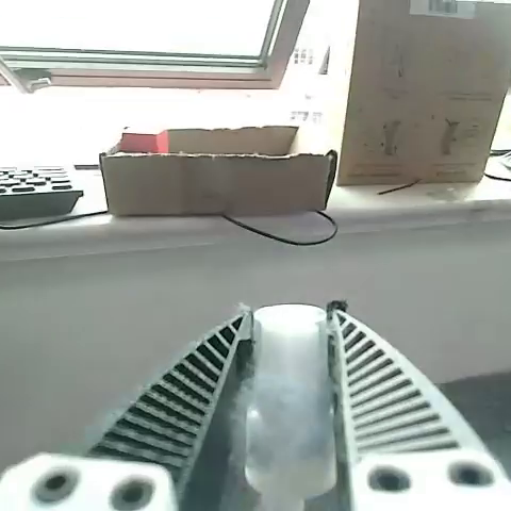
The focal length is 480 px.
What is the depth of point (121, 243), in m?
0.399
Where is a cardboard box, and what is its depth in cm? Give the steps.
Location: (245, 170)
Edges: (102, 171), (334, 169)
Size in the image = sqrt((334 - 102)^2 + (171 - 169)^2) = 232 px
Real size: about 18.3 cm
Distance from the camera = focal length * real size / size in the image = 480 * 18.3 / 232 = 37.9 cm
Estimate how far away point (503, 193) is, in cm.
52.4
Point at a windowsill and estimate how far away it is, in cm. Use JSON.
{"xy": [359, 210], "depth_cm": 45.5}
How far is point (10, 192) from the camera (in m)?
0.378
